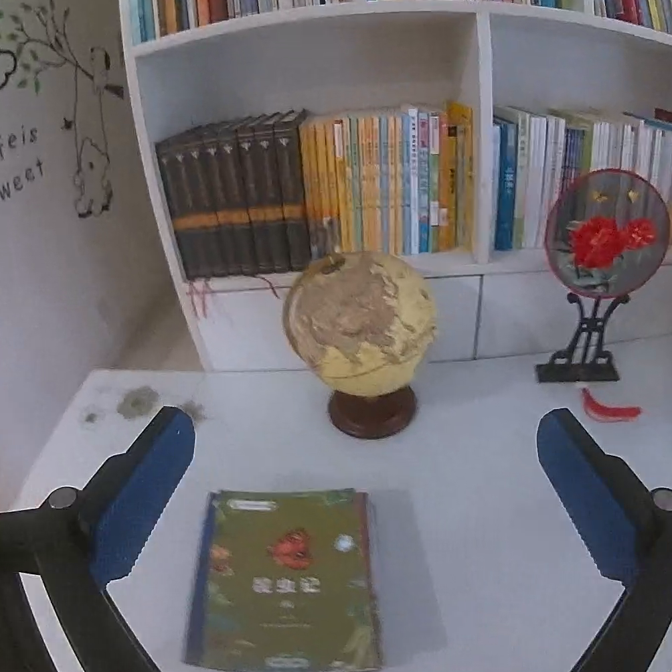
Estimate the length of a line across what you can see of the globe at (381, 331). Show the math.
Actual span ≈ 17.1 cm
Edges: (312, 370), (433, 303)
Span in pixels = √((433 - 312)² + (370 - 303)²) = 138 px
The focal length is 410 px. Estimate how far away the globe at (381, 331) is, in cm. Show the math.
Distance from the camera = focal length × actual span / span in pixels = 410 × 17.1 / 138 = 50.8 cm
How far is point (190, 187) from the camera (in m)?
0.574
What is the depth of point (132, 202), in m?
2.193
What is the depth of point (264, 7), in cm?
46.8
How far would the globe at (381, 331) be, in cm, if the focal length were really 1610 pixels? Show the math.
Distance from the camera = focal length × actual span / span in pixels = 1610 × 17.1 / 138 = 199.5 cm
